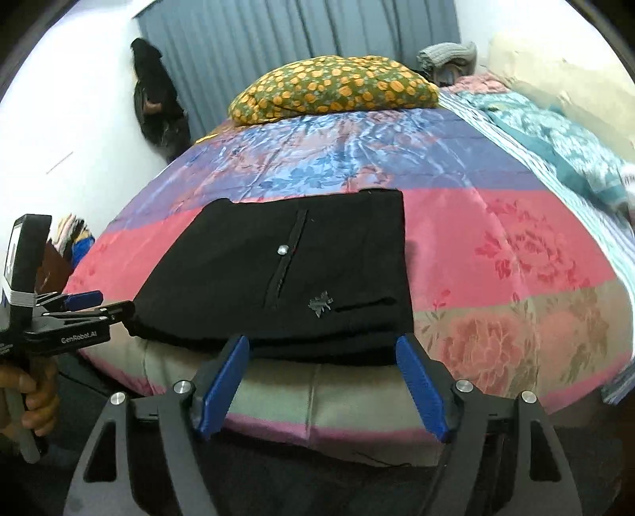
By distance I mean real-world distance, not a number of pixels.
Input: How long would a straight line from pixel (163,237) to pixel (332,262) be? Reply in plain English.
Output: 39 cm or so.
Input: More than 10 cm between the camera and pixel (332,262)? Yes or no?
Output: Yes.
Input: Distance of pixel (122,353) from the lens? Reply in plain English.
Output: 23 cm or so.
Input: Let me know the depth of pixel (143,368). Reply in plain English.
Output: About 22 cm from the camera.
